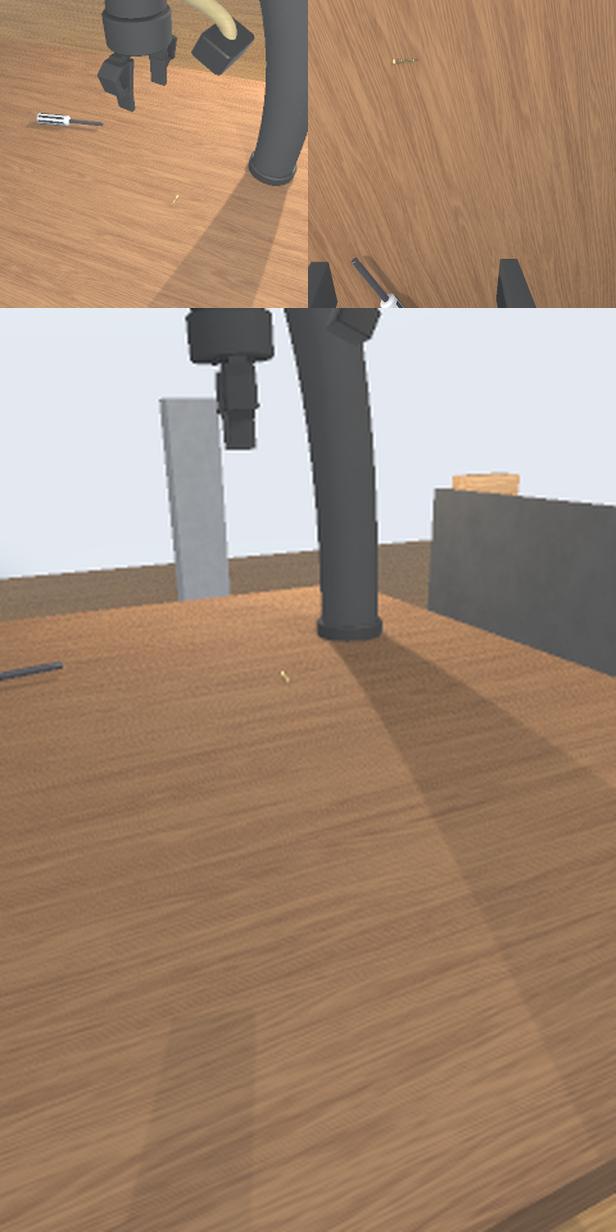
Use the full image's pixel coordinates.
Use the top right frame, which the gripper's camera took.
### depth from camera for the screwdriver at pixel <390, 305>
In cm, please.
44.1

### Checking: how far is the bolt at pixel <402, 60> from the screwdriver at pixel <390, 305>? In cm, please.
32.8

### Estimate depth: the spot at pixel <373, 296>. In cm, please.
46.2

